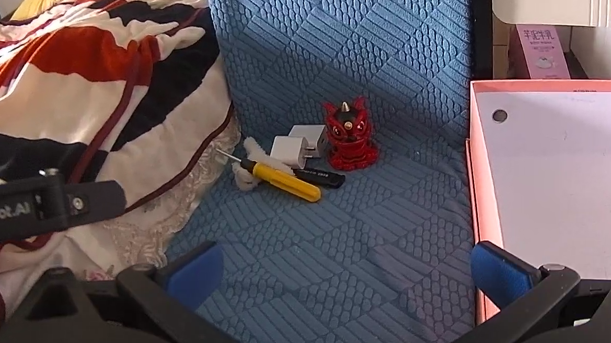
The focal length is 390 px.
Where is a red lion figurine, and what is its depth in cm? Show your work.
Position in the image: (354, 151)
Endpoints: (344, 102), (355, 169)
Size in the image = √((355 - 344)² + (169 - 102)²) = 68 px
Physical size ≈ 9.4 cm
Depth = focal length × physical size / size in the image = 390 × 9.4 / 68 = 53.9 cm
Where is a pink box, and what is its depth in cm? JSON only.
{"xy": [537, 56], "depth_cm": 121.3}
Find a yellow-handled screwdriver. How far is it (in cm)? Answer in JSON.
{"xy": [261, 172], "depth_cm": 49.8}
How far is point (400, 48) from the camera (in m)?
0.484
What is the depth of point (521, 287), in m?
0.093
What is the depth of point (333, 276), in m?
0.393
